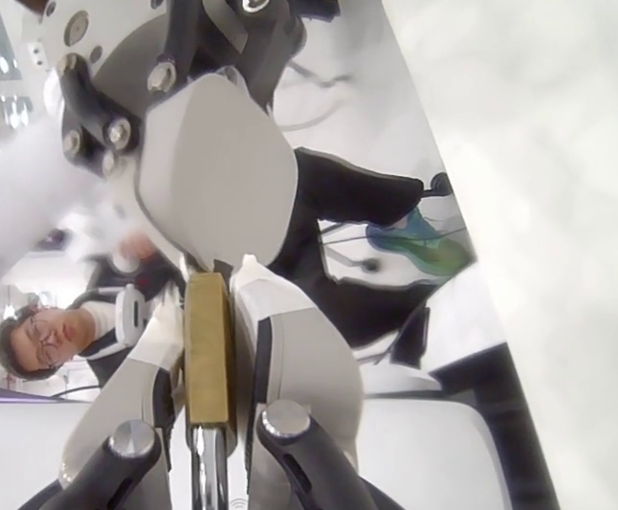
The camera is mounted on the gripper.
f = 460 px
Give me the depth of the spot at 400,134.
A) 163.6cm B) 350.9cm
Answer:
A
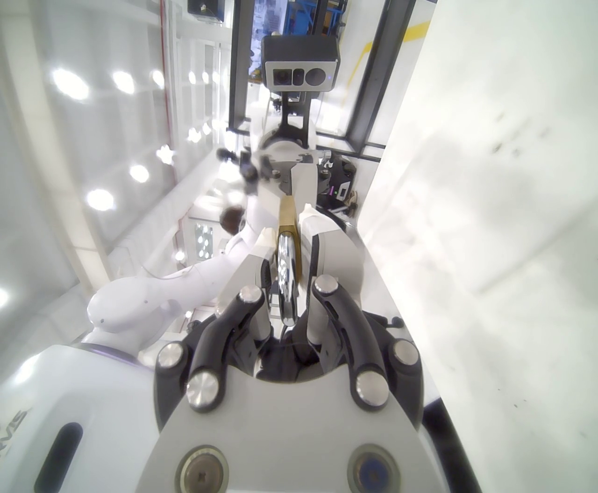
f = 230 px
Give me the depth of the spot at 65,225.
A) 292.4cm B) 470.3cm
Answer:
A
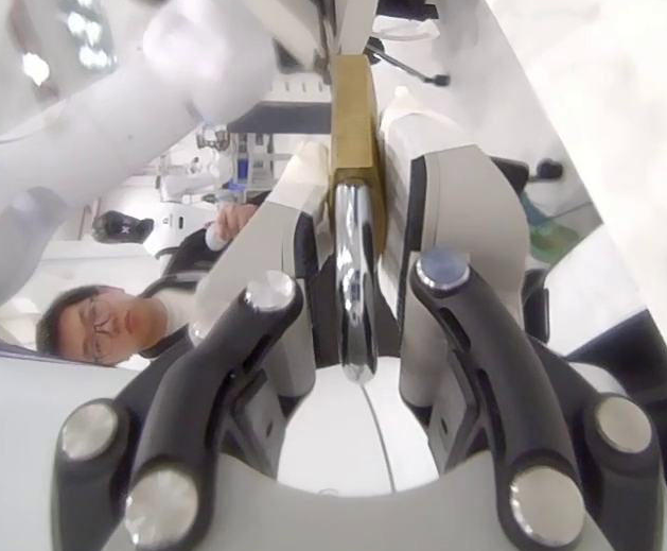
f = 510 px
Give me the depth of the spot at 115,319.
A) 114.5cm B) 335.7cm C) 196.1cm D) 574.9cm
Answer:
A
